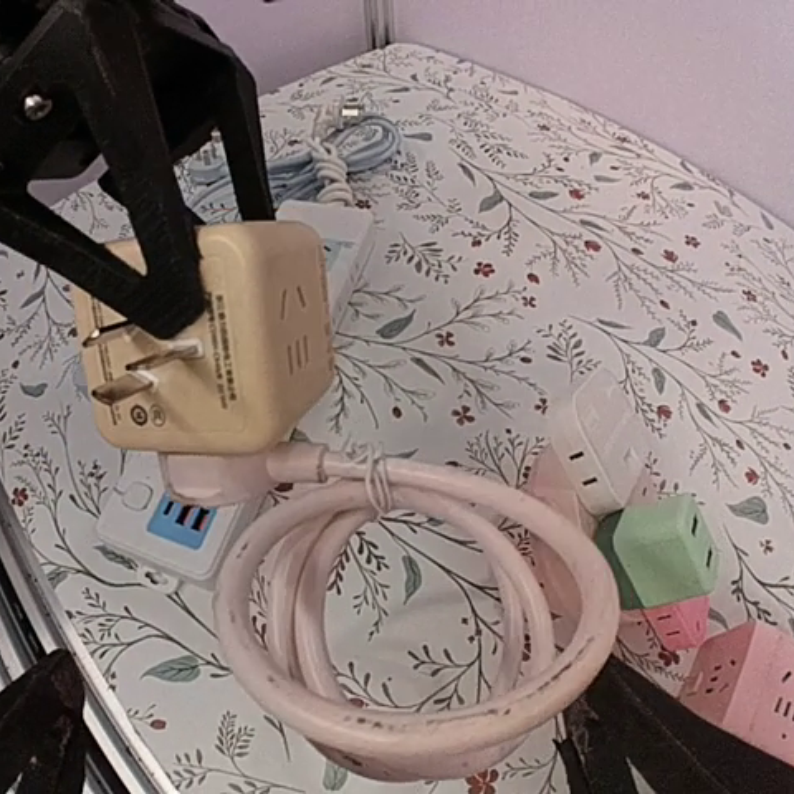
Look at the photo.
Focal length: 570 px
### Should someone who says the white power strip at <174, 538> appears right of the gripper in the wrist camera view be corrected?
yes

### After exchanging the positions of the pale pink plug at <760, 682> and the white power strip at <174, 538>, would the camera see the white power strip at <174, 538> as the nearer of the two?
yes

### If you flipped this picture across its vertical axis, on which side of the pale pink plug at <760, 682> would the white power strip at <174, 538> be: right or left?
right

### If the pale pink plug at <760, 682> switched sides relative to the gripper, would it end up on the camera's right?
no

